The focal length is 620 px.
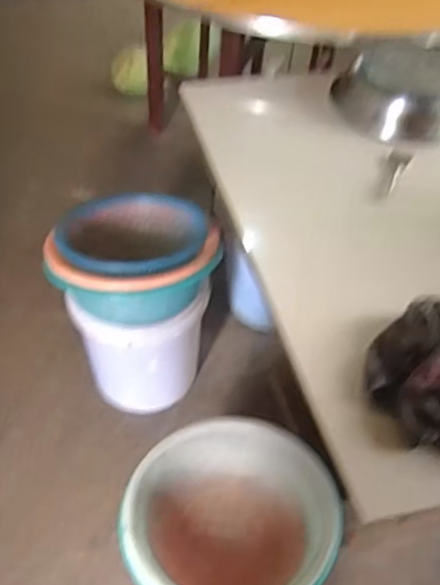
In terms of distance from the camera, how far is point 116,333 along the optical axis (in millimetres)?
1204

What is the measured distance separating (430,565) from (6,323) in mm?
1150

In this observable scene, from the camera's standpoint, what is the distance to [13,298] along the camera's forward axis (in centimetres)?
163.3

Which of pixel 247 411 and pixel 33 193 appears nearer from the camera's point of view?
pixel 247 411

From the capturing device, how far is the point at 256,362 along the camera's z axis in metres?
1.530

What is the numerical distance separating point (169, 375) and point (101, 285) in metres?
0.303

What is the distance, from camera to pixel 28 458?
1364 mm

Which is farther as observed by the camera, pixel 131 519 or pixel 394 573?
pixel 394 573

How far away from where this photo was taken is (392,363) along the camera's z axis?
67.7 cm

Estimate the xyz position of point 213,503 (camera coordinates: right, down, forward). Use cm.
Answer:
(-1.1, 36.3, 101.9)

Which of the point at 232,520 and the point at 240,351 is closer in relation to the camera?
the point at 232,520

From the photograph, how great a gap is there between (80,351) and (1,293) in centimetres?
31.1

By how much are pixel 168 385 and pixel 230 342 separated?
23.3cm

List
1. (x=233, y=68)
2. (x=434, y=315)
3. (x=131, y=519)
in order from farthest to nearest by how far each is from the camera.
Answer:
(x=233, y=68)
(x=131, y=519)
(x=434, y=315)

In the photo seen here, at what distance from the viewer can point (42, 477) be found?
1333mm

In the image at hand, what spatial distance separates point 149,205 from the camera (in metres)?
1.330

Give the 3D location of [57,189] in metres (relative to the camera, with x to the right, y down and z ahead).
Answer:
(-0.513, -0.316, 1.978)

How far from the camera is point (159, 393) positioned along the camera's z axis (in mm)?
1368

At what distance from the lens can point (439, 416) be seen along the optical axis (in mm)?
625

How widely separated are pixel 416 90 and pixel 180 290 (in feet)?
1.681

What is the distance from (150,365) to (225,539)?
0.416 m

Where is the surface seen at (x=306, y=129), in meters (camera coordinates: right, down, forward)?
(0.134, -0.251, 1.011)

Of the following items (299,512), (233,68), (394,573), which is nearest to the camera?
(299,512)
